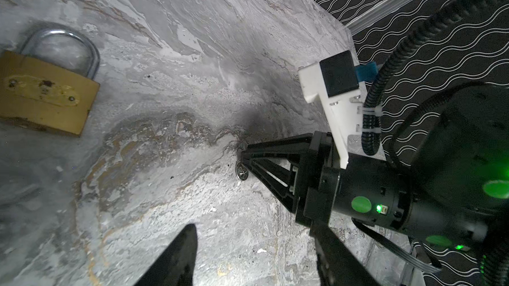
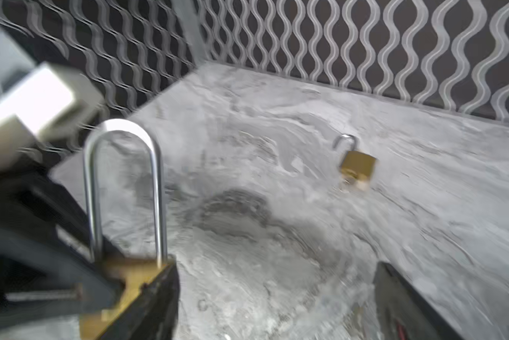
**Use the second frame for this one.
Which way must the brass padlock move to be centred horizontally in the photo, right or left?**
left

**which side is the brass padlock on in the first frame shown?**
left

